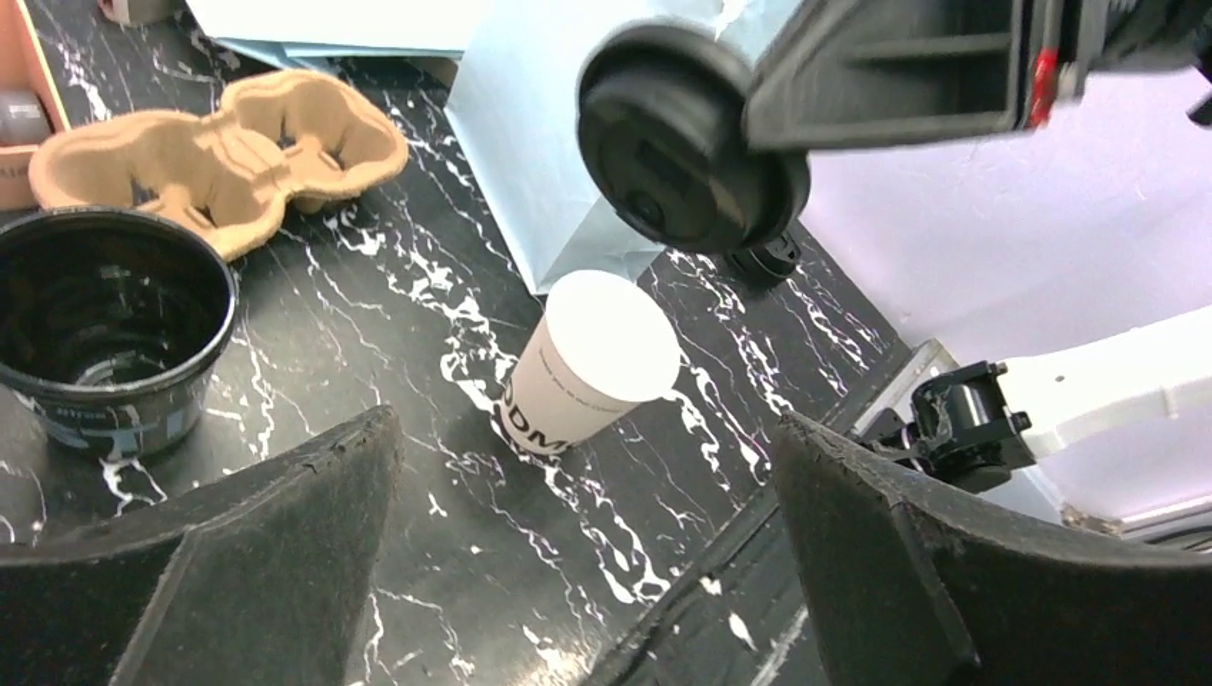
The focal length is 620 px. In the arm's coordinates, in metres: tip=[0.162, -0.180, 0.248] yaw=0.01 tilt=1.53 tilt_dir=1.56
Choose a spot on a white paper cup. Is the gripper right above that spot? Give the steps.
White paper cup: pixel (599, 363)
Going straight down, the gripper lands at: (369, 628)
Error right in the picture ≈ 0.073 m
Error up in the picture ≈ 0.122 m
Picture right, in the arm's axes = (cos(yaw), sin(yaw)) = (cos(0.01), sin(0.01)) = (1.000, 0.010)
Picture up, in the arm's axes = (-sin(yaw), cos(yaw)) = (-0.010, 1.000)
Move = error right · picture right + error up · picture up = 0.073 · (1.000, 0.010) + 0.122 · (-0.010, 1.000) = (0.072, 0.123) m
Target = tip + move = (0.162, -0.180) + (0.072, 0.123) = (0.234, -0.057) m
Distance to move = √(0.072² + 0.123²) = 0.143 m
Lined up (within 0.02 m)? 0.143 ≥ 0.02, so no
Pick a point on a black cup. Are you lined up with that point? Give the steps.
Black cup: pixel (115, 282)
Going straight down, the gripper lands at: (369, 628)
Error right in the picture ≈ -0.156 m
Error up in the picture ≈ 0.118 m
Picture right, in the arm's axes = (cos(yaw), sin(yaw)) = (cos(0.01), sin(0.01)) = (1.000, 0.010)
Picture up, in the arm's axes = (-sin(yaw), cos(yaw)) = (-0.010, 1.000)
Move = error right · picture right + error up · picture up = -0.156 · (1.000, 0.010) + 0.118 · (-0.010, 1.000) = (-0.157, 0.116) m
Target = tip + move = (0.162, -0.180) + (-0.157, 0.116) = (0.005, -0.064) m
Distance to move = √((-0.157)² + 0.116²) = 0.195 m
Lined up (within 0.02 m)? 0.195 ≥ 0.02, so no
